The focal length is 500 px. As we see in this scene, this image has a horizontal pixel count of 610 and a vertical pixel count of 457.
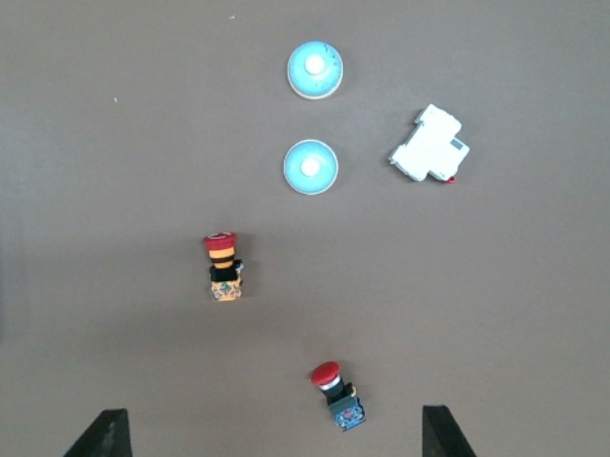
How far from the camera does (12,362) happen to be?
0.63 m

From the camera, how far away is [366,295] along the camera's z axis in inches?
23.70

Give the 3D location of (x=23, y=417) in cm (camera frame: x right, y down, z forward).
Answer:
(-36.3, 24.5, 63.5)

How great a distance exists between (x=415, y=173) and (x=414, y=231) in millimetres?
76

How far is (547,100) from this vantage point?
56.8 centimetres

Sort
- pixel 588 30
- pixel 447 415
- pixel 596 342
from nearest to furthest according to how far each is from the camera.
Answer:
pixel 447 415 → pixel 588 30 → pixel 596 342

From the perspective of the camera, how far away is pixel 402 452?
0.62 m

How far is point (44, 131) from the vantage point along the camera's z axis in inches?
23.33

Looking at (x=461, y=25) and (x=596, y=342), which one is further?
(x=596, y=342)

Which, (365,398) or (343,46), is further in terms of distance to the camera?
(365,398)

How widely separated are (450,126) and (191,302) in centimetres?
36.6

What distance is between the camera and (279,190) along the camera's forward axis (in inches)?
23.29

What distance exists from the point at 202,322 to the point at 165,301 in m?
0.05

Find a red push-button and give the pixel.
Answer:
(337, 394)

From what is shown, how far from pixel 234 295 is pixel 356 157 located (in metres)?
0.22

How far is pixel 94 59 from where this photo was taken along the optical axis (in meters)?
0.58

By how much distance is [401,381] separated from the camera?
0.61 metres

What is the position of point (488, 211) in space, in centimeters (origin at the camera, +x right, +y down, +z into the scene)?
(21.7, -2.0, 58.5)
